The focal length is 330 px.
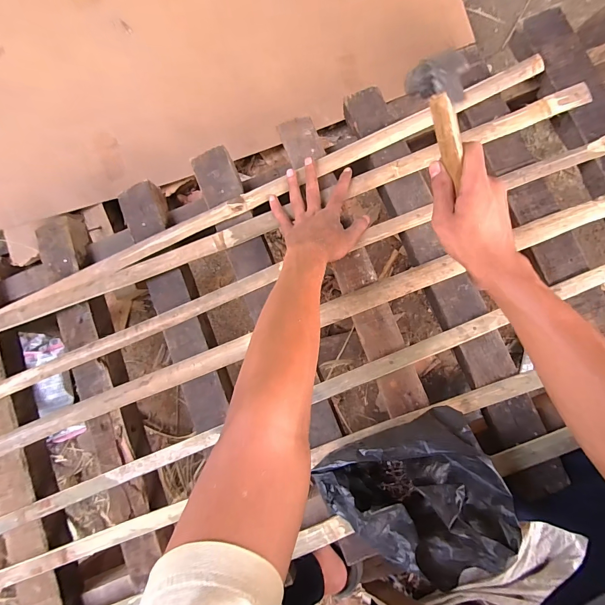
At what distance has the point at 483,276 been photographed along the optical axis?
12.85 inches

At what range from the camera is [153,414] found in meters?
0.83

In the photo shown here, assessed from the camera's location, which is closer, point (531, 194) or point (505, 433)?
point (505, 433)

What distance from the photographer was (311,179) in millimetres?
501

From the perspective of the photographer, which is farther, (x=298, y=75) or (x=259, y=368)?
(x=298, y=75)

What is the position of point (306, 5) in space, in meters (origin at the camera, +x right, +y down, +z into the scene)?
(0.013, -0.720, 0.847)

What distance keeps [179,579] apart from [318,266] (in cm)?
28.8

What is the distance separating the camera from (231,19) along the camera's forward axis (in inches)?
33.79

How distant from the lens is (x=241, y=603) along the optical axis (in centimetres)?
16.5

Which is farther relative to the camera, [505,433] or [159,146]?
[159,146]

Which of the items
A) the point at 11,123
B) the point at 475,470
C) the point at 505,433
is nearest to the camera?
the point at 475,470

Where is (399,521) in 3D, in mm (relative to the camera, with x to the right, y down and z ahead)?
(115, 257, 369)

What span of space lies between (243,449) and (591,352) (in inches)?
11.62

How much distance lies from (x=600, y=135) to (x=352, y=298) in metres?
0.42

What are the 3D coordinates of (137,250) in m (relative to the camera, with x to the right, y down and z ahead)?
(-0.256, -0.079, 0.543)

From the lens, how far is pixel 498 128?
47.6 cm

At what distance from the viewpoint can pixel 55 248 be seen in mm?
595

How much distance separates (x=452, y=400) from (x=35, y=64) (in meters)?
1.13

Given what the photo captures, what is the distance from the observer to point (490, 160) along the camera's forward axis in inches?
18.60

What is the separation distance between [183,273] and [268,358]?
1.113 feet

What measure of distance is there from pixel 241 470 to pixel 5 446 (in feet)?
1.78

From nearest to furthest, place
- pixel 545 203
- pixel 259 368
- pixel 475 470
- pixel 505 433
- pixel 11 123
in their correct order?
pixel 259 368 < pixel 475 470 < pixel 505 433 < pixel 545 203 < pixel 11 123

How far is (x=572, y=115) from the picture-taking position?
464mm
